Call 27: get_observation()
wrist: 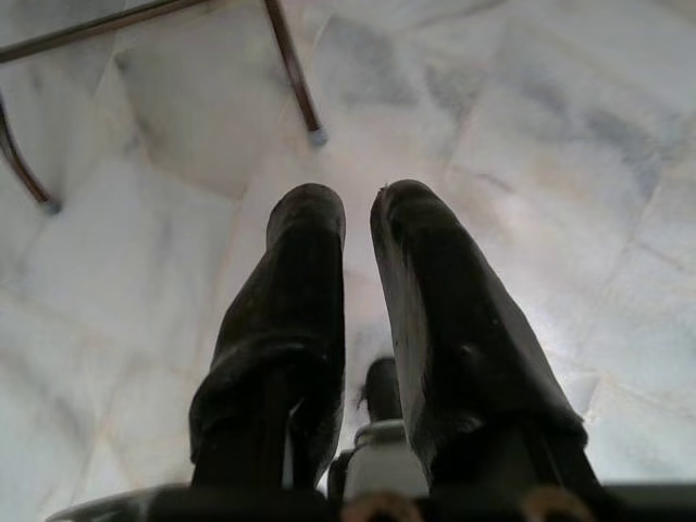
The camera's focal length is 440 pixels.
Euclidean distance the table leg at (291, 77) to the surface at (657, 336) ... 618 millimetres.
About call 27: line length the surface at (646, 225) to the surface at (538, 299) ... 181 millimetres.
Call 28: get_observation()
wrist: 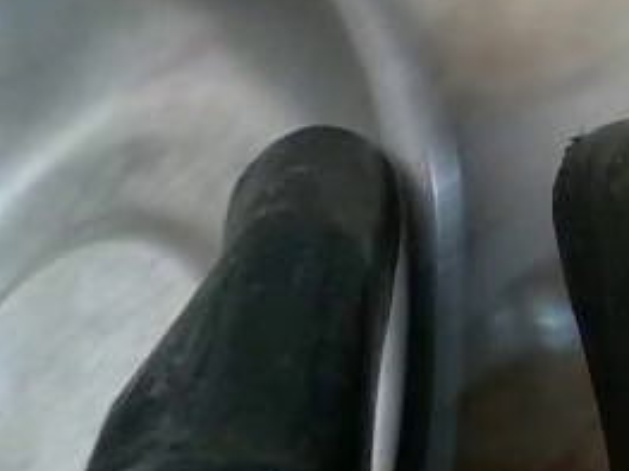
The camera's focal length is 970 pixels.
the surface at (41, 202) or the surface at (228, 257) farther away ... The surface at (41, 202).
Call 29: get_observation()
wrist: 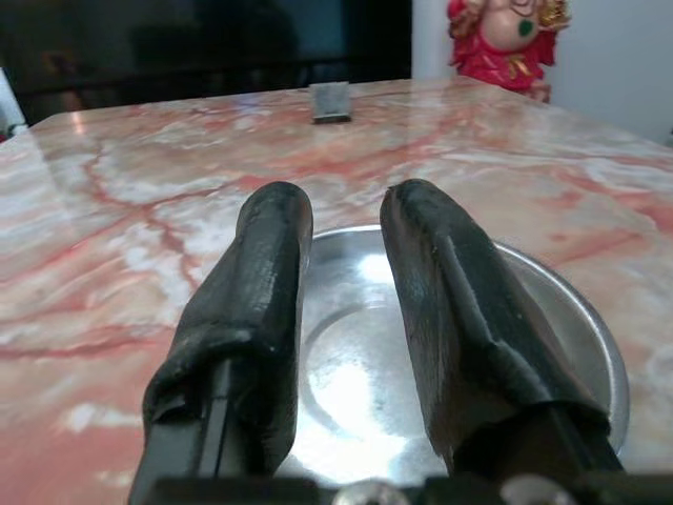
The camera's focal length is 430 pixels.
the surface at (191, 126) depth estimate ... 690 millimetres.
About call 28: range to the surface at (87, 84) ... 198 millimetres.
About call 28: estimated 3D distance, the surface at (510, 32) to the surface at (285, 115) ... 39 millimetres.
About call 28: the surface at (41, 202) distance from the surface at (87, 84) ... 26 millimetres.
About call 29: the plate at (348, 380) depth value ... 222 millimetres.
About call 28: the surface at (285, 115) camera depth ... 164 millimetres.
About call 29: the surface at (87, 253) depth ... 355 millimetres.
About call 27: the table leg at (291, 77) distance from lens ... 612 millimetres.
